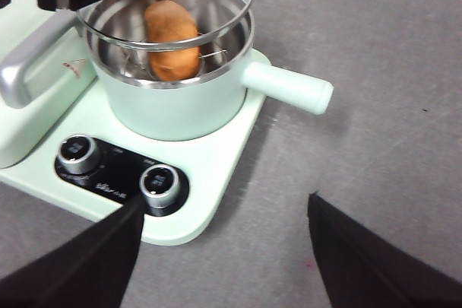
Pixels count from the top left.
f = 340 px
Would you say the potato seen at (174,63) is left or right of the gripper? Left!
